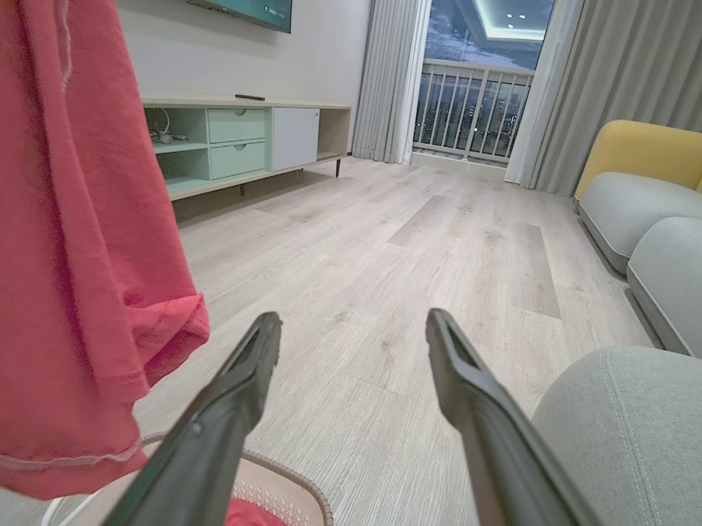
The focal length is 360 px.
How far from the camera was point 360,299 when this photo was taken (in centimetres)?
117.3

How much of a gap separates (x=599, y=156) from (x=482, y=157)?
1.269 meters

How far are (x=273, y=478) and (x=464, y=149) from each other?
3693 mm

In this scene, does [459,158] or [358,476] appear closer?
[358,476]

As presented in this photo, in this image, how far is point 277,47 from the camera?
86.21 inches

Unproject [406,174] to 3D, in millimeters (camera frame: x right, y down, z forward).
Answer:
(494, -775, 3208)

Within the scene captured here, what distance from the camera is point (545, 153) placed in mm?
3191

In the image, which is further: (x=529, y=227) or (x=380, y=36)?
(x=380, y=36)

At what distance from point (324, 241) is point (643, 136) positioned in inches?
83.77

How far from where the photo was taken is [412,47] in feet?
10.478

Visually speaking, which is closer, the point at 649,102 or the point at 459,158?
the point at 649,102

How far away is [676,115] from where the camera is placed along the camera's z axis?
2.775 metres

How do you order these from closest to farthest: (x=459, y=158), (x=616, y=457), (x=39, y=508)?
(x=616, y=457), (x=39, y=508), (x=459, y=158)

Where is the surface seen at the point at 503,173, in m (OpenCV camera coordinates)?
(1.462, -0.857, 3.481)

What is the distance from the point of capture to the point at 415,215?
82.14 inches

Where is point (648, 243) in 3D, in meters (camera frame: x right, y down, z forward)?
(1.119, -0.073, 1.350)

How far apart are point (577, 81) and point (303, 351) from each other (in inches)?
129.90

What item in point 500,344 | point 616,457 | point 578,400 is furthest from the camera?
point 500,344

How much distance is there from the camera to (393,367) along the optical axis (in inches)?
35.45

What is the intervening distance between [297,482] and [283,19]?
228.1 cm

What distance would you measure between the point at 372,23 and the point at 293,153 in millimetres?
1995

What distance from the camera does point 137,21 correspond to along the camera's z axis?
1363mm

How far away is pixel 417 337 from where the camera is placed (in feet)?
3.328
